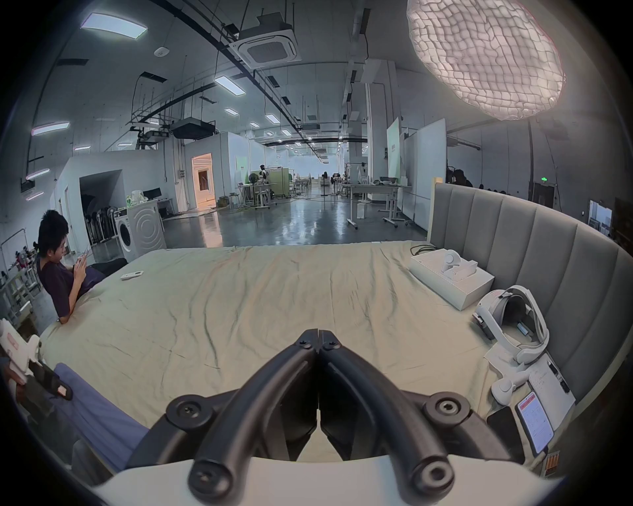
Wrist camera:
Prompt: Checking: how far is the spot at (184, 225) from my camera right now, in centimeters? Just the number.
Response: 438.0

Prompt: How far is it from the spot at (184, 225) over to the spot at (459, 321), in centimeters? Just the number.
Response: 578.3

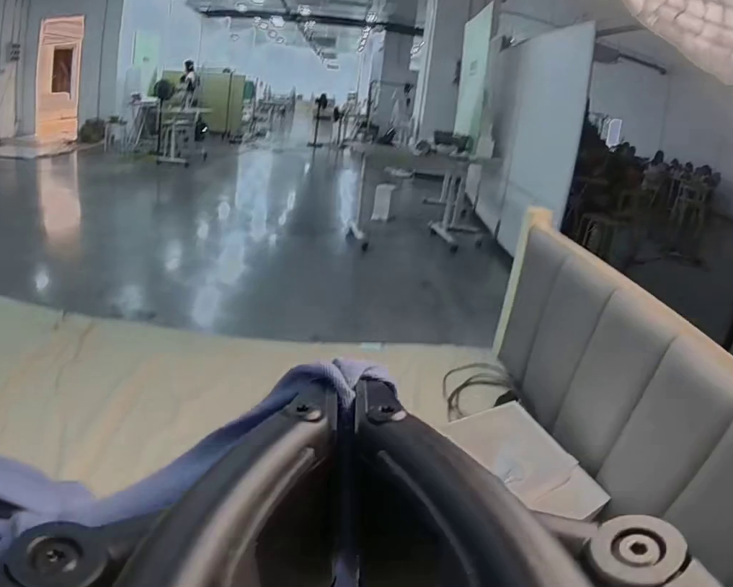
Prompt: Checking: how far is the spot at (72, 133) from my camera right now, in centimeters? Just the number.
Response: 549.9

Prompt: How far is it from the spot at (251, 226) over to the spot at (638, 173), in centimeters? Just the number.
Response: 376.4

